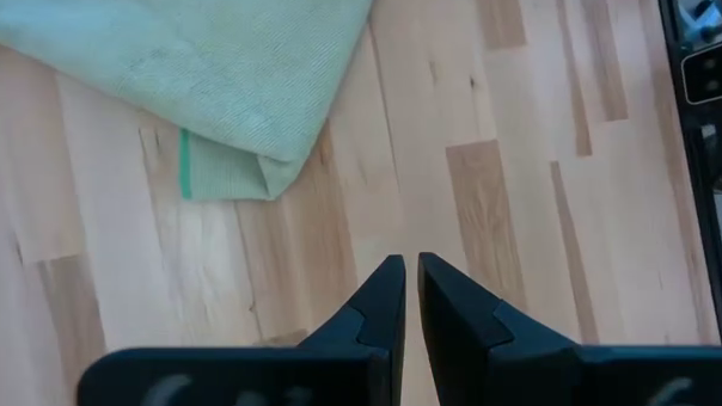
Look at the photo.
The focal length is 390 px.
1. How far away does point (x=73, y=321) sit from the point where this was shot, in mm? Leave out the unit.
258
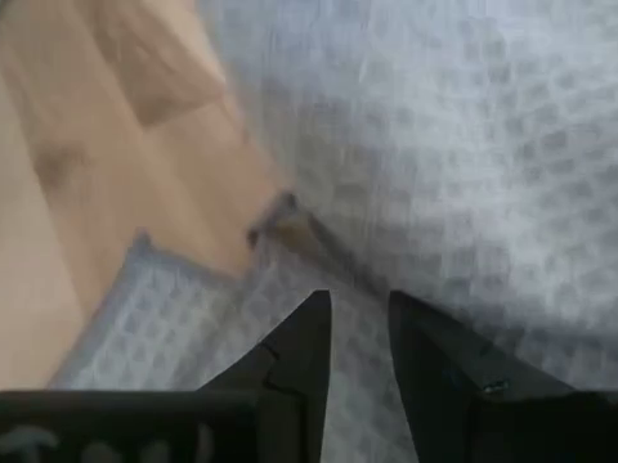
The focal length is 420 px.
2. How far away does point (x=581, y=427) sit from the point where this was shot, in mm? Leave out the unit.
37
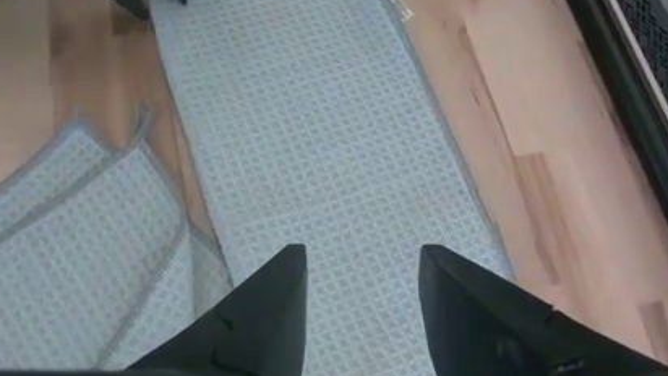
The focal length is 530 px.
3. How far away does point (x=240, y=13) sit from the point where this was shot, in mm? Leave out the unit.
385
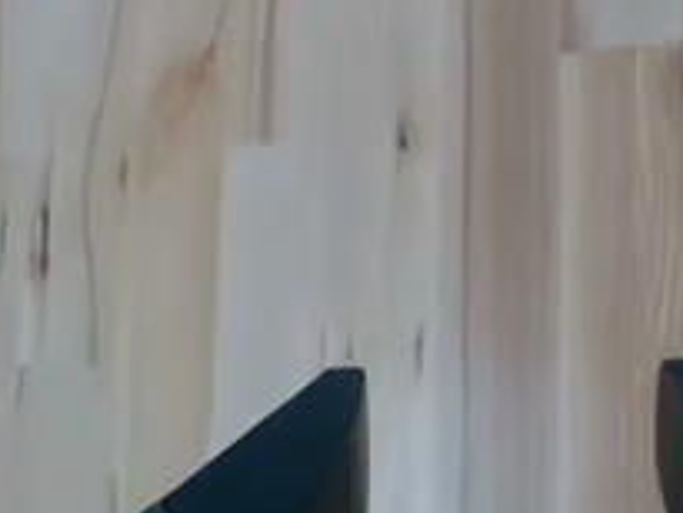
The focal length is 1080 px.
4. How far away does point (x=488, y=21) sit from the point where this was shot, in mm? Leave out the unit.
392
